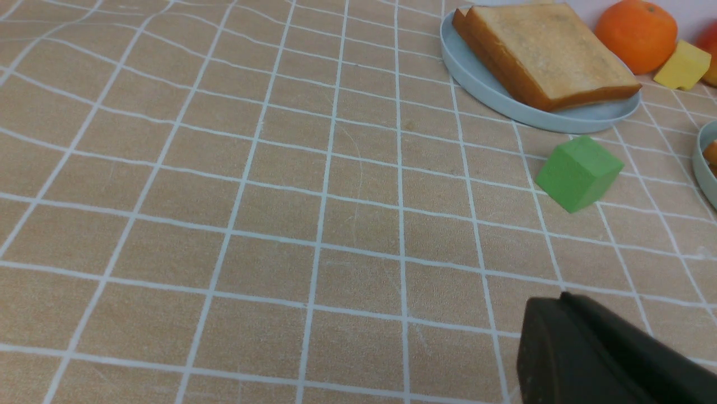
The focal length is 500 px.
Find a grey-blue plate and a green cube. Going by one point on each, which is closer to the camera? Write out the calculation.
Grey-blue plate: at (591, 118), depth: about 41.1 cm
Green cube: at (581, 170), depth: about 31.8 cm
Compare the depths: 31.8 < 41.1
Closer: green cube
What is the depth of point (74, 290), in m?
0.224
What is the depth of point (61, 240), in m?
0.239
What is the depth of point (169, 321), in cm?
22.3
